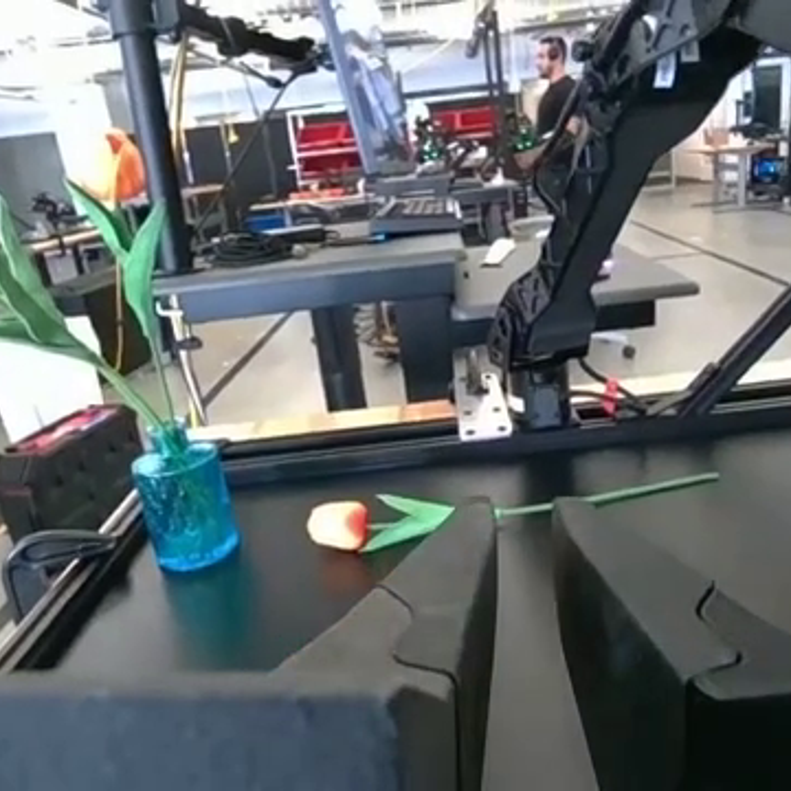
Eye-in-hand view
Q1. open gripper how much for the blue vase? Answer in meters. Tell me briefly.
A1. 0.062 meters

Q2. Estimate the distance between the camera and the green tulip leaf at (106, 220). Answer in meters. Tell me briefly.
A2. Estimated at 0.416 meters.

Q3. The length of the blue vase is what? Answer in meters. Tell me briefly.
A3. Looks like 0.109 meters.

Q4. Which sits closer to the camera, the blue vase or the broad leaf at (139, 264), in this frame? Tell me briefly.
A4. The broad leaf, it seems.

